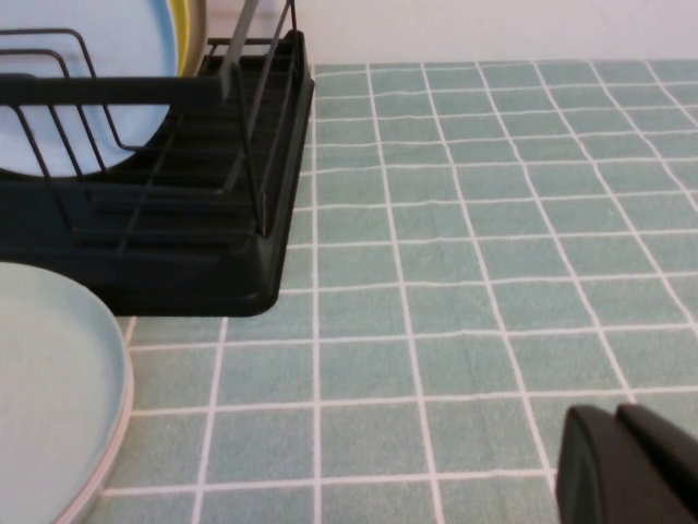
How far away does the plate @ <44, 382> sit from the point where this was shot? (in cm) 32.7 cm
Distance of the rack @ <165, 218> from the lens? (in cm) 37.9 cm
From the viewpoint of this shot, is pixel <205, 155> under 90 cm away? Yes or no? yes
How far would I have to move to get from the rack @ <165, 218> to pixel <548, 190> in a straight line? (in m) 0.256 m
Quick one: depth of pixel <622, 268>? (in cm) 39.7 cm
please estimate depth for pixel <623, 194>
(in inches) 17.7 in
